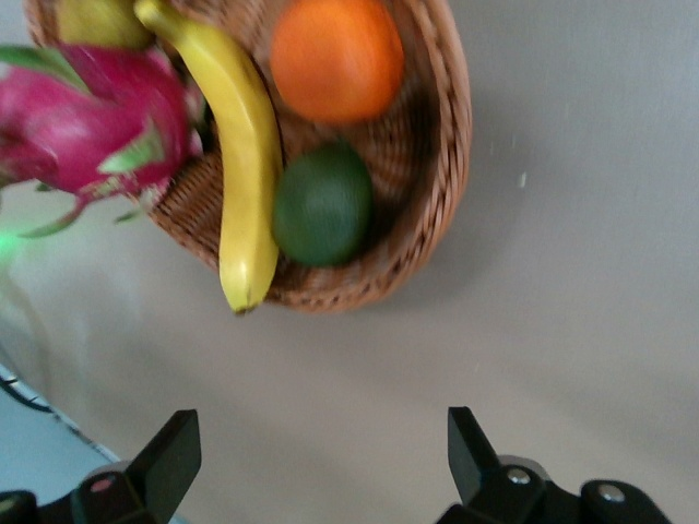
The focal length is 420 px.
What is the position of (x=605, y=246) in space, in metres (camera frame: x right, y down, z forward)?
(0.159, -0.011, 0.264)

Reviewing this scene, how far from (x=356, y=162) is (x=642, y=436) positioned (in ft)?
0.91

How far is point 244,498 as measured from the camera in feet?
1.78

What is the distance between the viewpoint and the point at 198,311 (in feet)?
1.47

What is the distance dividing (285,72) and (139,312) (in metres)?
0.38

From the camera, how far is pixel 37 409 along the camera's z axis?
0.72 meters

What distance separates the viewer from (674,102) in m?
0.23

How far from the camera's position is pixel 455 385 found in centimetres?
34.6

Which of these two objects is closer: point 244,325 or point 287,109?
point 287,109

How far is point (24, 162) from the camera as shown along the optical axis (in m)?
0.24

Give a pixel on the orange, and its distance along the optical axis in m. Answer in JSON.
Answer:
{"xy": [336, 58], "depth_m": 0.208}

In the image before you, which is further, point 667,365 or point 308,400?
point 308,400

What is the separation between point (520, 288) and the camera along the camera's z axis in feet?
0.97

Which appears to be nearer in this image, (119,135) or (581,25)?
(581,25)

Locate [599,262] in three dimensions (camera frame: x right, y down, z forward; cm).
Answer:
(15.8, -0.1, 26.9)

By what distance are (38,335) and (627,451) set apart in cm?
74.0

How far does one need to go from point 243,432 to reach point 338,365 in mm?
184

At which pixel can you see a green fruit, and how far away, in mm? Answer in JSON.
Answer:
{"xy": [323, 205], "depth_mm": 254}

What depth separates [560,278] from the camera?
282 mm

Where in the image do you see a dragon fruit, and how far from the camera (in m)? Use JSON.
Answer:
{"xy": [94, 104], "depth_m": 0.244}
